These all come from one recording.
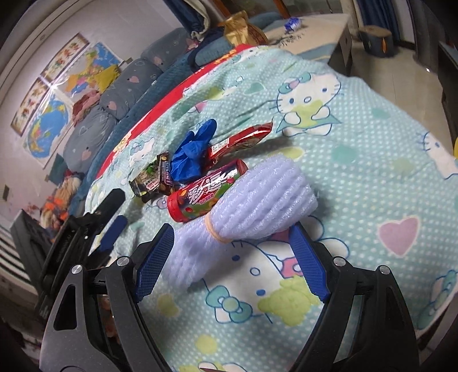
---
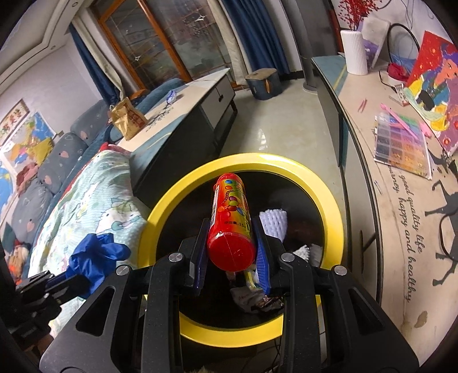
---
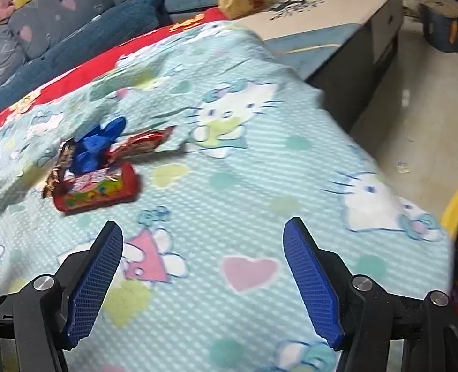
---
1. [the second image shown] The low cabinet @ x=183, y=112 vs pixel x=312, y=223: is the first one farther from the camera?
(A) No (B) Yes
(B) Yes
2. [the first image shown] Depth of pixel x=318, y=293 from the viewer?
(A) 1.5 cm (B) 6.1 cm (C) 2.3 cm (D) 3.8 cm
(B) 6.1 cm
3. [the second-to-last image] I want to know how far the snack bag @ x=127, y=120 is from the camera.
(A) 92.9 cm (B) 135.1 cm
(A) 92.9 cm
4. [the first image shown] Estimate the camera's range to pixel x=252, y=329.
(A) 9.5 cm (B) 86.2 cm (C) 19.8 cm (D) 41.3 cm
(A) 9.5 cm
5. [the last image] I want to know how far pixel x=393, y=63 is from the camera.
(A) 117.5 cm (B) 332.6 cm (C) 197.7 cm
(A) 117.5 cm
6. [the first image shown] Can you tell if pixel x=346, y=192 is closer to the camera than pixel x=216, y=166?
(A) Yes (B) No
(A) Yes
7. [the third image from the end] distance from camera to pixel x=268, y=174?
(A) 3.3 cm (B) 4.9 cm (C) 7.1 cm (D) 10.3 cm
(D) 10.3 cm
